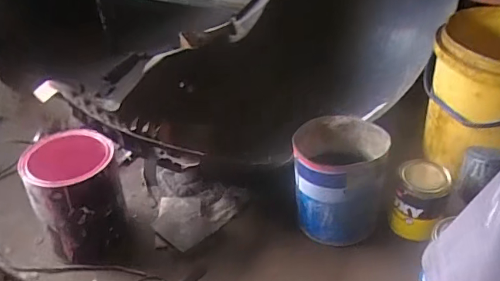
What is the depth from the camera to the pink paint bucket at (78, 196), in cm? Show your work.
Edges: (74, 129), (74, 264)
Physical span across the line of sight ≈ 25.4 cm
Apparent span = 264 - 129 = 135 px
Focal length ≈ 460 px
Depth = focal length × physical span / apparent span = 460 × 25.4 / 135 = 86.5 cm
